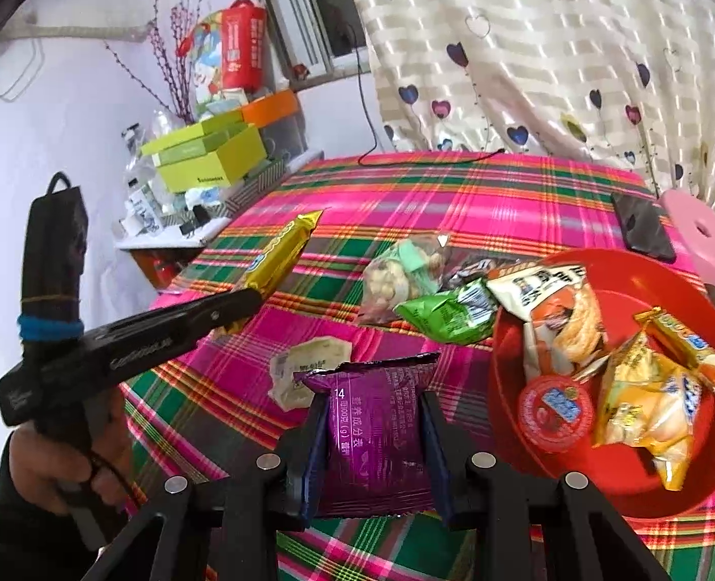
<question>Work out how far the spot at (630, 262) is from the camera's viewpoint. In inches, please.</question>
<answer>About 7.7 inches.</answer>
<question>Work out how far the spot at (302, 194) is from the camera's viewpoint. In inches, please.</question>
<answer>About 23.3 inches.</answer>
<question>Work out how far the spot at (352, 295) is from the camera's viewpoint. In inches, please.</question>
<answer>About 12.8 inches.</answer>
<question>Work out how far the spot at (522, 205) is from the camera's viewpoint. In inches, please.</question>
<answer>About 15.1 inches.</answer>
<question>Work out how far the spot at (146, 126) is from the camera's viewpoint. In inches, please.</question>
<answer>About 28.1 inches.</answer>
